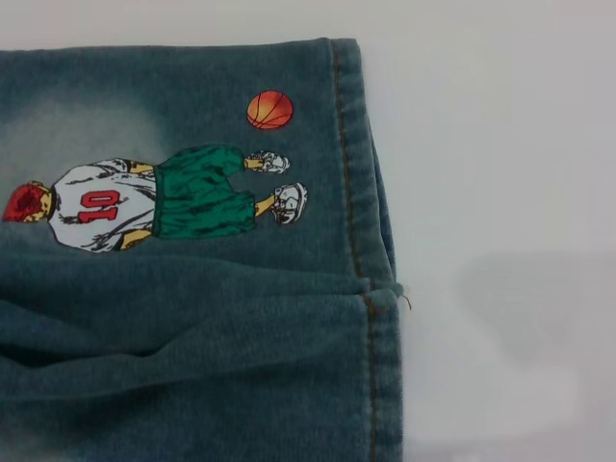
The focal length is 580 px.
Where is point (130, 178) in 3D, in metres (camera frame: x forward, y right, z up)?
(0.329, -0.104, 0.030)

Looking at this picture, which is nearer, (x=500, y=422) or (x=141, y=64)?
(x=500, y=422)

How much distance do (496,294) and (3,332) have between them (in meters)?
0.241

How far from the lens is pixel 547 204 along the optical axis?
30.0cm

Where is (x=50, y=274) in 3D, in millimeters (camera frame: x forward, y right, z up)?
(302, -136, -22)

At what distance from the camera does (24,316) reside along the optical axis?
29.4cm

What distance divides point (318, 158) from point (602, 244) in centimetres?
15.0

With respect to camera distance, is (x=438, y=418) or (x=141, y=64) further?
(x=141, y=64)

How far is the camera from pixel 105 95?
354mm

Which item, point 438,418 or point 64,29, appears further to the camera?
point 64,29

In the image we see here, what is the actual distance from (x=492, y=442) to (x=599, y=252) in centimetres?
10.7

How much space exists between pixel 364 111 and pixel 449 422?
0.557 ft

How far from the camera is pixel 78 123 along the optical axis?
1.141 feet

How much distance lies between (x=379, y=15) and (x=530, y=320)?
207 millimetres

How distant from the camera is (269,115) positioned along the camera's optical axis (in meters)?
0.337

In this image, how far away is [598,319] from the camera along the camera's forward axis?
0.273 metres

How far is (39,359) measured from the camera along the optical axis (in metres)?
0.284

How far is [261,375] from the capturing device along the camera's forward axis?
266mm

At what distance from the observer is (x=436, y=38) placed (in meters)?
0.354

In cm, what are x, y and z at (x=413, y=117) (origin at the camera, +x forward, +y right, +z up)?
(33.0, 5.6, 6.5)

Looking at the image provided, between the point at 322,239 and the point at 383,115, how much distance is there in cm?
8.6
